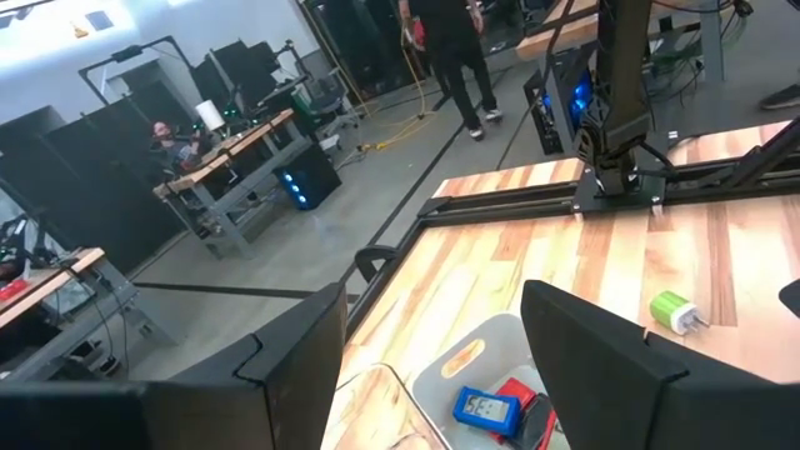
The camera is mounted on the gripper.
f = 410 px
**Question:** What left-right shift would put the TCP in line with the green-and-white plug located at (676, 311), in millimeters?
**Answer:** right 276

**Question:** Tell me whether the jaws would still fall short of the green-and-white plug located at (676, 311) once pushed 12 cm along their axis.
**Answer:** yes

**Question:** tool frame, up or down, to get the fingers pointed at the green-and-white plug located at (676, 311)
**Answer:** down

